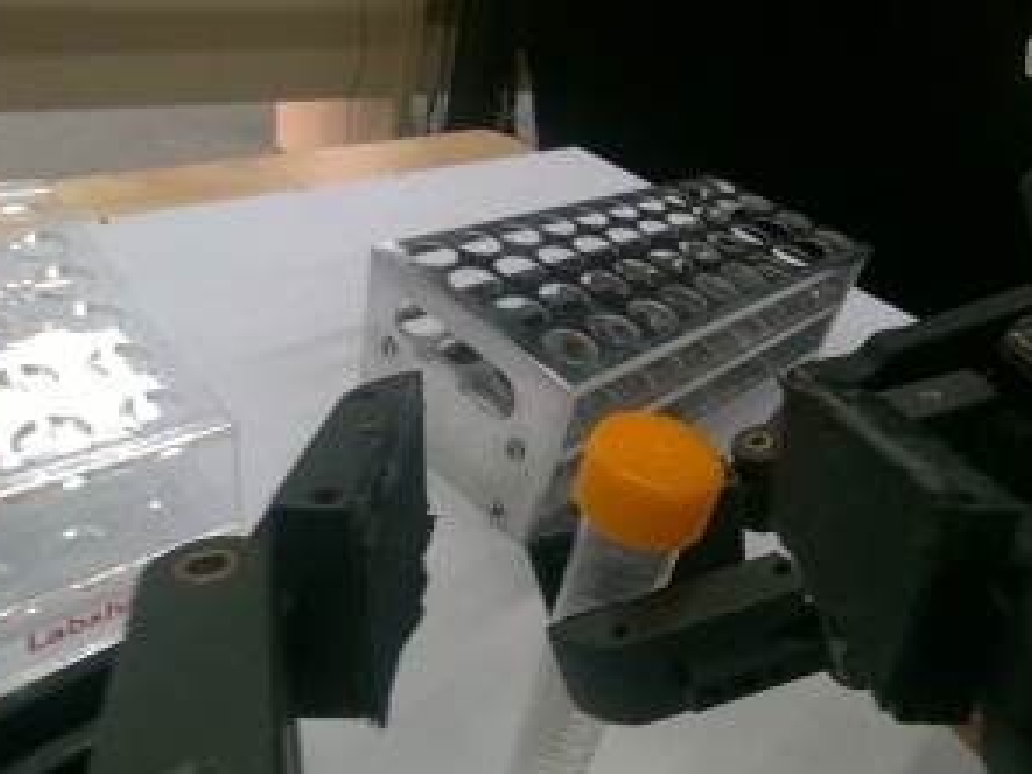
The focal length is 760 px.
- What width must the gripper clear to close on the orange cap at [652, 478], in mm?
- about 22 mm
